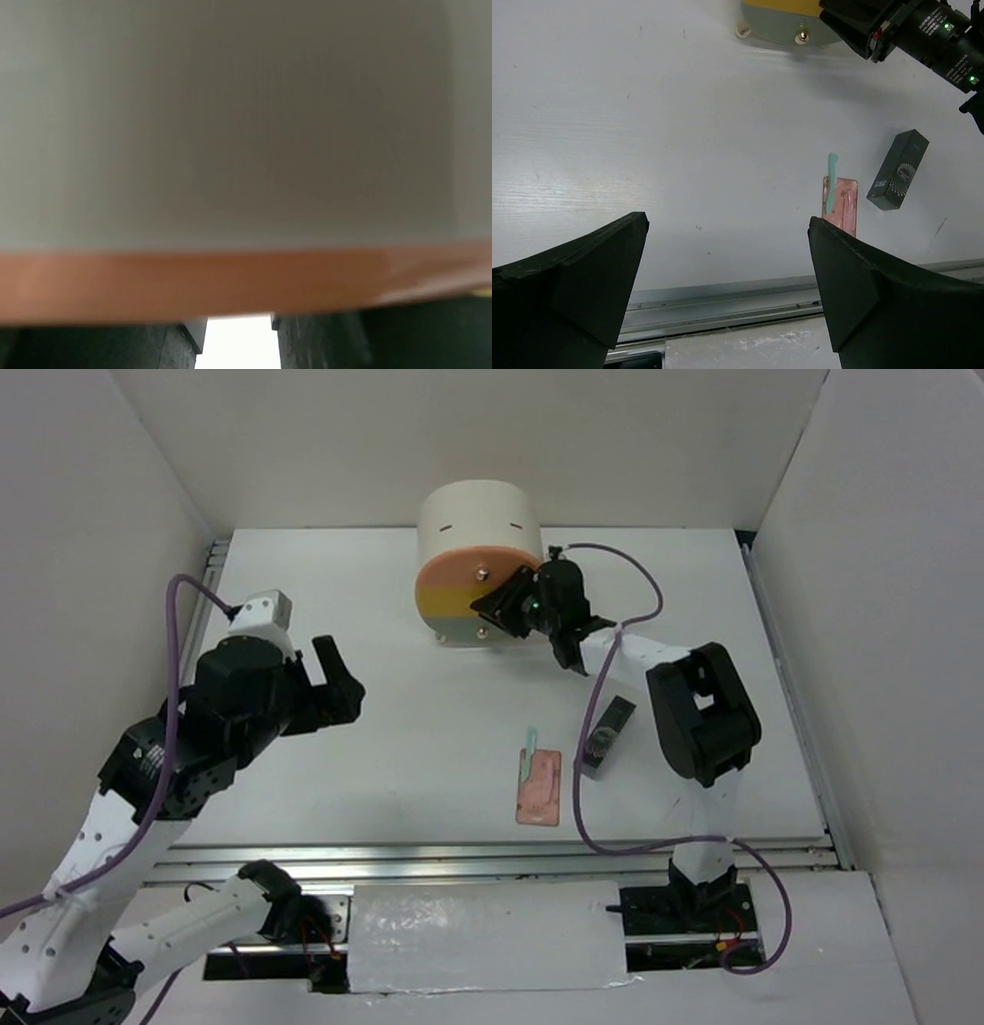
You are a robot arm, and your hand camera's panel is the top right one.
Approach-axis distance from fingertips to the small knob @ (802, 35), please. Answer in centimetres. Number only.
38.0
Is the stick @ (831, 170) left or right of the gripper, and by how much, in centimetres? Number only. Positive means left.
-16.5
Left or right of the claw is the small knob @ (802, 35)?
right
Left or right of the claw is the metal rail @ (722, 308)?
left
